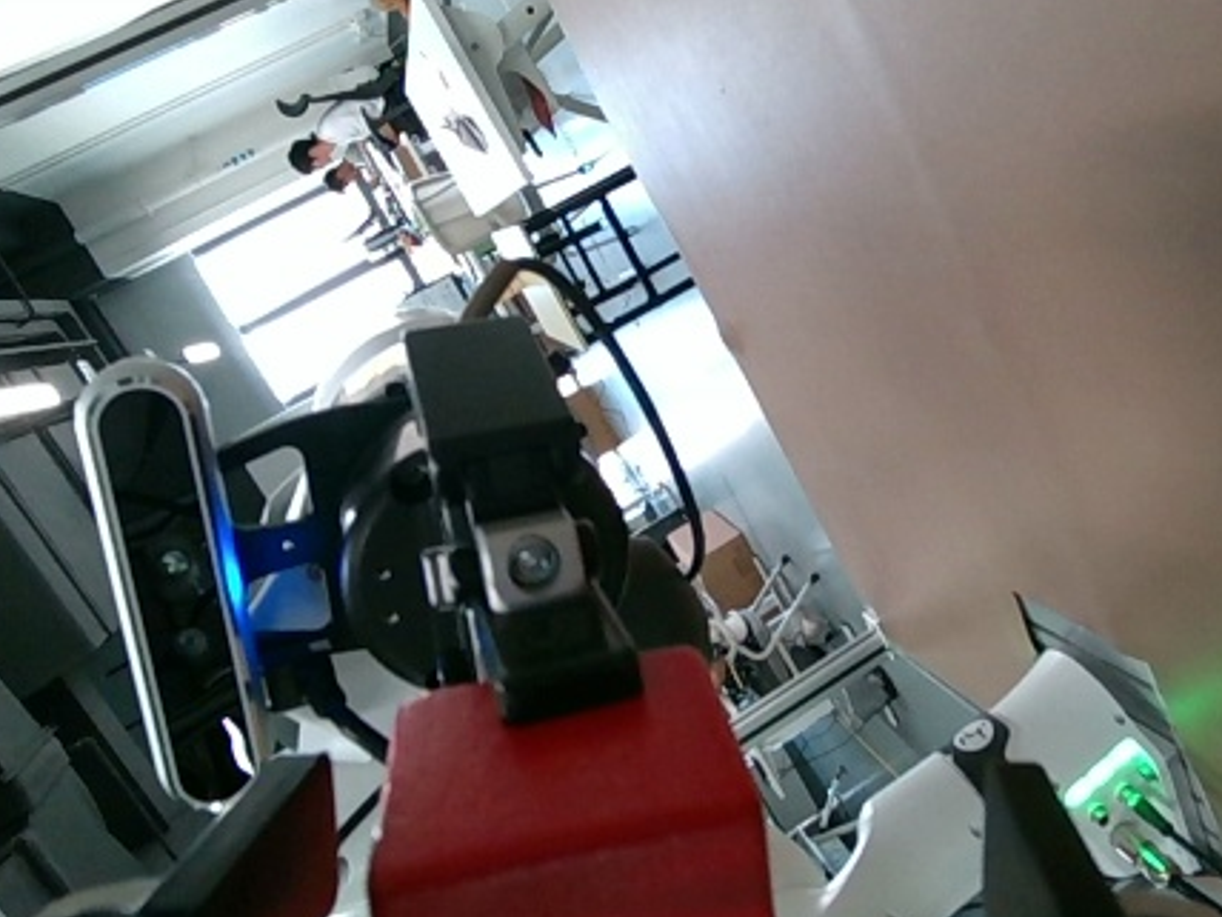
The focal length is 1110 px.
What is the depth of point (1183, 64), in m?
0.48
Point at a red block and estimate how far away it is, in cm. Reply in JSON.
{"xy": [569, 878], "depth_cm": 15.2}
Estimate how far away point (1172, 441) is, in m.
0.65
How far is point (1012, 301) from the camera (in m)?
0.74
